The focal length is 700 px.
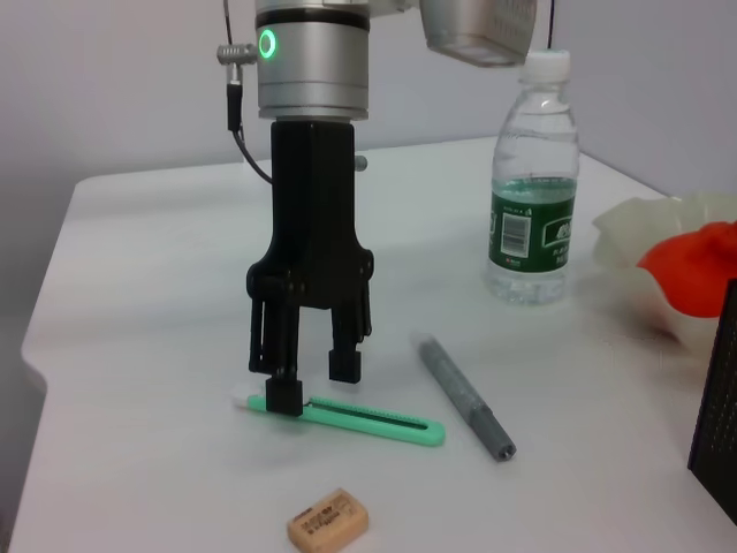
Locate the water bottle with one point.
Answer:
[532, 186]

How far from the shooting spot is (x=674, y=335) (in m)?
0.48

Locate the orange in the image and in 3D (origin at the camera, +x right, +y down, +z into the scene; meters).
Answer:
(697, 265), at (0.209, -0.008, 0.458)

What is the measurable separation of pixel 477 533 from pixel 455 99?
689 mm

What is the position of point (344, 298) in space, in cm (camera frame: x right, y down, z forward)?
(-1.7, 1.1, 37.1)

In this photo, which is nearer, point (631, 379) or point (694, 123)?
point (631, 379)

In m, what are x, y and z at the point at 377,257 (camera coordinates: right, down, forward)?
(0.001, -0.018, 0.612)

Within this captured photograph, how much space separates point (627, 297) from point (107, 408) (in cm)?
34.7

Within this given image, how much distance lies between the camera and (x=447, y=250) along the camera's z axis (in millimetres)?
622

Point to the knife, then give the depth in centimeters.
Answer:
(371, 421), 39.6 centimeters

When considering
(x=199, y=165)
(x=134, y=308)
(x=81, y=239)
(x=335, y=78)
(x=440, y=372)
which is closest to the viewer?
(x=335, y=78)

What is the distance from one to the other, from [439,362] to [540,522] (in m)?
0.13

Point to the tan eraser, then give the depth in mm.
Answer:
(328,516), 327 mm

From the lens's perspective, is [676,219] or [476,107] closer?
[676,219]

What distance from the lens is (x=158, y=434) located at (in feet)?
1.31

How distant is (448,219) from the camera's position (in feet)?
2.27

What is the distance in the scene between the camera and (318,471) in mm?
370

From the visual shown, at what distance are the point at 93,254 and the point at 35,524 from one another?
1.098ft

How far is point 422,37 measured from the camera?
87.0cm

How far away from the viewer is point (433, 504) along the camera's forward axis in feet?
1.14

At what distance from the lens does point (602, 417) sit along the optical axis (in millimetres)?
407
